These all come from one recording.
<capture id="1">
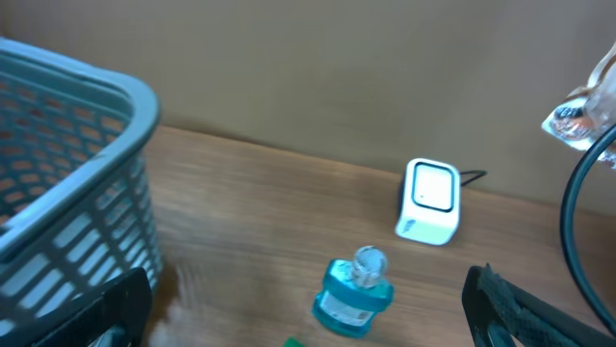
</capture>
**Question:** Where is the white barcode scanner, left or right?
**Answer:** Right.

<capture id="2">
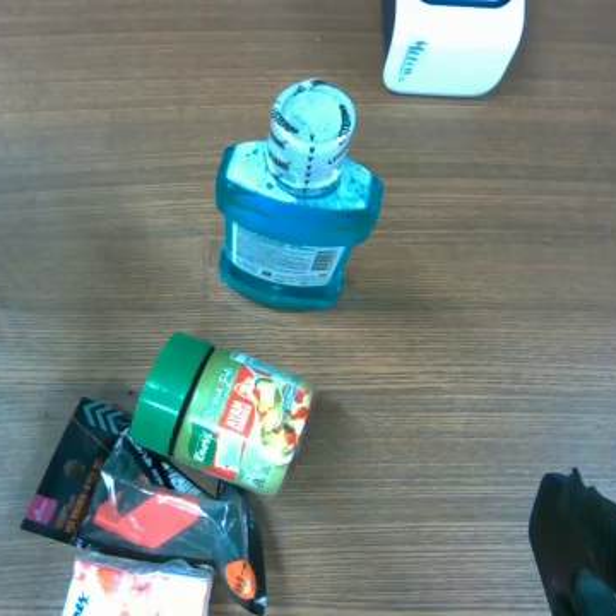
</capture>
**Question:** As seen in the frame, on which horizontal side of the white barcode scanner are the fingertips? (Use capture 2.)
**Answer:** Left.

